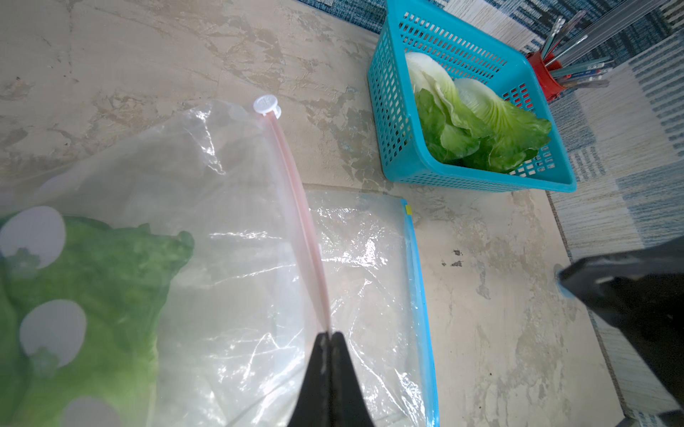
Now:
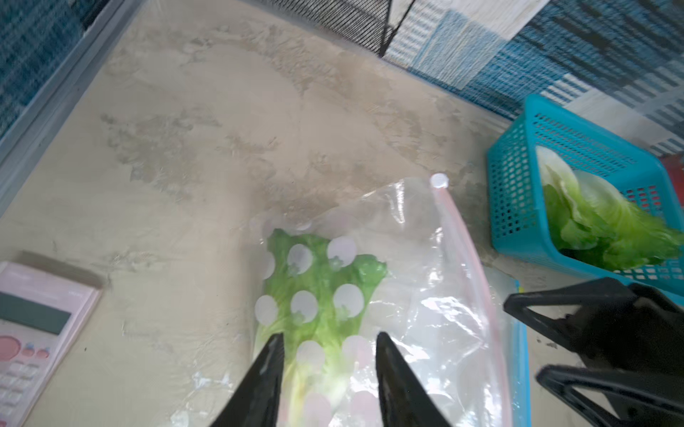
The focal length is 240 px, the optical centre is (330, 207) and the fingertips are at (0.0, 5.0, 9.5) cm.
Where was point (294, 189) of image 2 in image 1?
[70, 154]
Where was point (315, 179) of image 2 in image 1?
[111, 133]
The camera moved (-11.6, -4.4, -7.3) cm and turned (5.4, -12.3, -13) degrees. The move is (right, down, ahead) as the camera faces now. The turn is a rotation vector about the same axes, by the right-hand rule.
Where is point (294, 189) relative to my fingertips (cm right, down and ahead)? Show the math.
In image 1: (70, 154)
Lens distortion: small
Corrected for the turn = (70, 154) rotated by (-5.4, 12.3, 13) degrees = (178, 143)
Parallax in x = 178 - 294 = -116 px
Pixels from centre = 178 - 330 = -152 px
Depth = (focal length · move right - pixels from centre · move ahead) / parallax = (240 · (-11.6) - (-152) · (-7.3)) / (-116) = (-2784 - 1109.6) / (-116) = -3893.6 / (-116) = 33.6 cm
Right of the camera ≈ -5.1 cm
Down from the camera ≈ -2.3 cm
From the fingertips = (right, down, depth) - fingertips = (-5.1, -2.3, 33.6) - (0.0, 5.0, 9.5) = (-5.1, -7.3, 24.1) cm
Between the fingers? no
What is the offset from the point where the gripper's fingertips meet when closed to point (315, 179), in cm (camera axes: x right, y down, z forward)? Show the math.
In image 1: (111, 133)
Lens distortion: small
Corrected for the turn = (111, 133) rotated by (-5.4, 12.3, 13) degrees = (210, 131)
Parallax in x = 210 - 315 = -105 px
Pixels from centre = 210 - 330 = -120 px
Depth = (focal length · move right - pixels from centre · move ahead) / parallax = (240 · (-11.6) - (-120) · (-7.3)) / (-105) = (-2784 - 876) / (-105) = -3660 / (-105) = 34.9 cm
Right of the camera ≈ -2.3 cm
Down from the camera ≈ -3.8 cm
From the fingertips = (right, down, depth) - fingertips = (-2.3, -3.8, 34.9) - (0.0, 5.0, 9.5) = (-2.3, -8.8, 25.4) cm
Between the fingers? no
